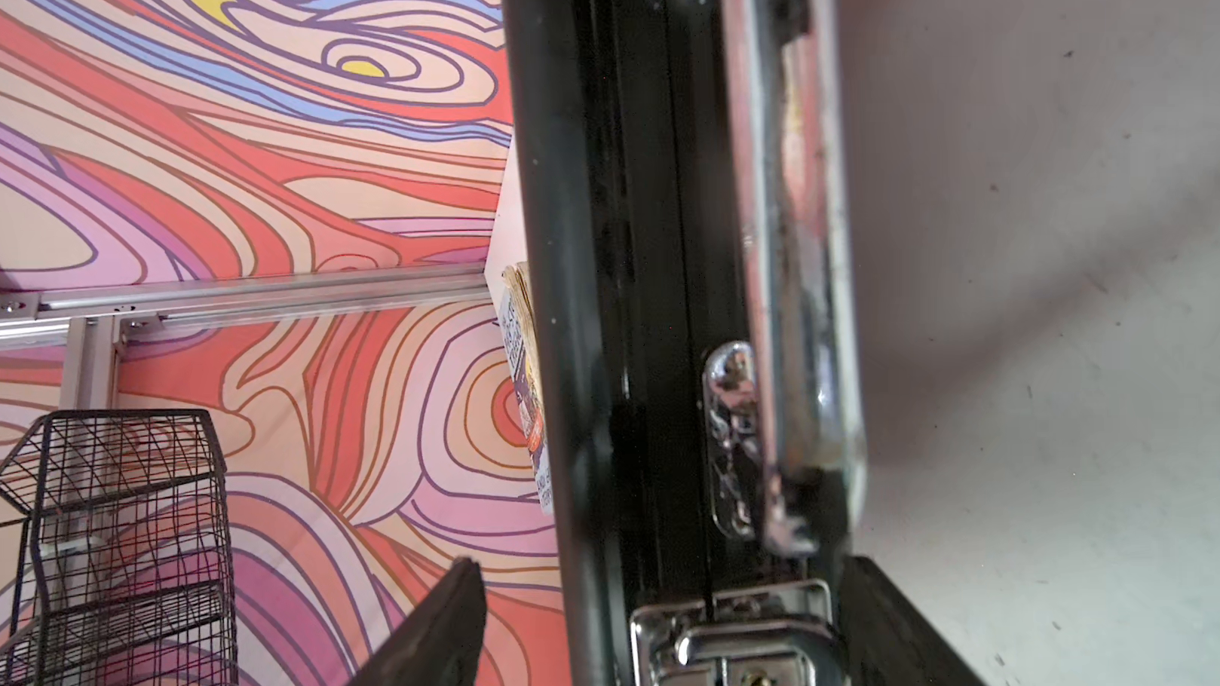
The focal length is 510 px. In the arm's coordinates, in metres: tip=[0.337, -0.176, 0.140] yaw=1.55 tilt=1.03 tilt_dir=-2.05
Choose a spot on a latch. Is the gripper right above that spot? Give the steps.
Latch: at (739, 669)
Going straight down, the gripper lands at: (650, 594)
Error right in the image ~ 0.017 m
Error up in the image ~ -0.006 m
Image right, in the arm's axes = (cos(yaw), sin(yaw)) = (cos(1.55), sin(1.55)) = (0.021, 1.000)
Image up, in the arm's axes = (-sin(yaw), cos(yaw)) = (-1.000, 0.021)
Move = error right * image right + error up * image up = 0.017 * (0.021, 1.000) + (-0.006) * (-1.000, 0.021) = (0.006, 0.017) m
Target = tip + move = (0.337, -0.176) + (0.006, 0.017) = (0.343, -0.159) m
Length of the move = sqrt(0.006**2 + 0.017**2) = 0.018 m
Lined up (within 0.02 m)? 0.018 < 0.02, so yes
